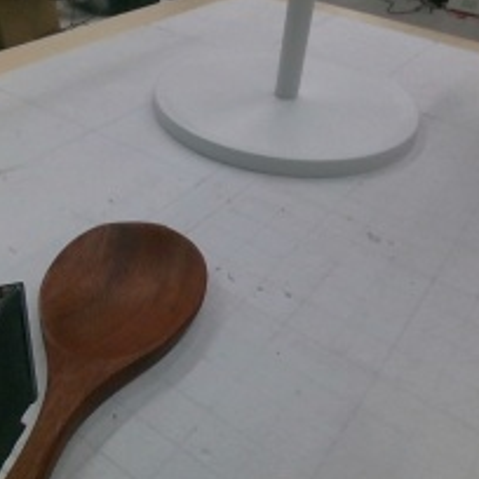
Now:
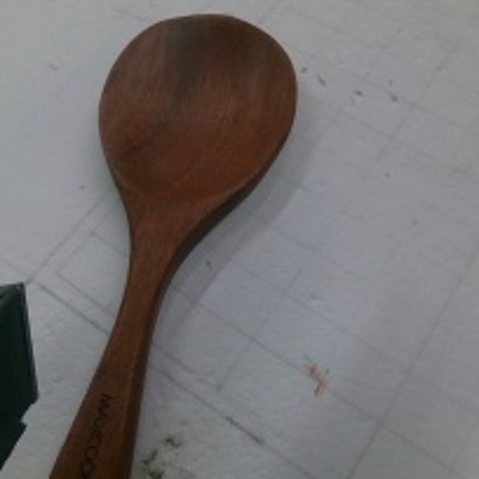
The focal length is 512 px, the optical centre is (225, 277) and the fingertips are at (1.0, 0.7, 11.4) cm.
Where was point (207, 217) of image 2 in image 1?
[118, 372]
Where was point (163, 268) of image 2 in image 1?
[70, 413]
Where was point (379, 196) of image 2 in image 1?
[269, 369]
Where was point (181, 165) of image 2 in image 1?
[103, 331]
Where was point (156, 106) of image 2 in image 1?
[91, 285]
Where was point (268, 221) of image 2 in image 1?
[173, 384]
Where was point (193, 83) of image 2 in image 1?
[125, 270]
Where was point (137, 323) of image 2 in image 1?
[37, 461]
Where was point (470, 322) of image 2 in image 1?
out of view
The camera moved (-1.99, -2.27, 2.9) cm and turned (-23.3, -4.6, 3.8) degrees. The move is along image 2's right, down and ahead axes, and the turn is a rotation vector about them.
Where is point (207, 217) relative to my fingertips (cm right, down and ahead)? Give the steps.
In image 1: (118, 372)
Lens distortion: small
Corrected for the turn = (118, 372) rotated by (23.3, 4.6, -3.8) degrees = (160, 167)
Disparity in y = 167 - 217 = -50 px
Pixels from centre = 167 - 277 = -110 px
Depth = (focal length * move down - pixels from centre * move ahead) / disparity = (512 * (-2.27) - (-110) * 2.9) / (-50) = (-1162.24 - (-319)) / (-50) = -843.24 / (-50) = 16.9 cm
Right of the camera = (x - centre x) * depth / focal length = (207 - 225) * 16.9 / 512 = -0.6 cm
Down from the camera = (y - centre y) * depth / focal length = (217 - 277) * 16.9 / 512 = -2.0 cm
From the fingertips = (right, down, depth) - fingertips = (-0.6, -2.0, 16.9) - (1.0, 0.7, 11.4) = (-1.6, -2.7, 5.5) cm
Would the fingertips close on that exact spot? no
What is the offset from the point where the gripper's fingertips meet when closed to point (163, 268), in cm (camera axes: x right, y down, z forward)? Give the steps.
In image 1: (70, 413)
Lens distortion: small
Corrected for the turn = (70, 413) rotated by (23.3, 4.6, -3.8) degrees = (120, 209)
Disparity in y = 209 - 268 = -59 px
Pixels from centre = 209 - 277 = -68 px
Depth = (focal length * move down - pixels from centre * move ahead) / disparity = (512 * (-2.27) - (-68) * 2.9) / (-59) = (-1162.24 - (-197.2)) / (-59) = -965.04 / (-59) = 16.4 cm
Right of the camera = (x - centre x) * depth / focal length = (163 - 225) * 16.4 / 512 = -2.0 cm
Down from the camera = (y - centre y) * depth / focal length = (268 - 277) * 16.4 / 512 = -0.3 cm
From the fingertips = (right, down, depth) - fingertips = (-2.0, -0.3, 16.4) - (1.0, 0.7, 11.4) = (-3.0, -1.0, 5.0) cm
Would the fingertips close on that exact spot? no
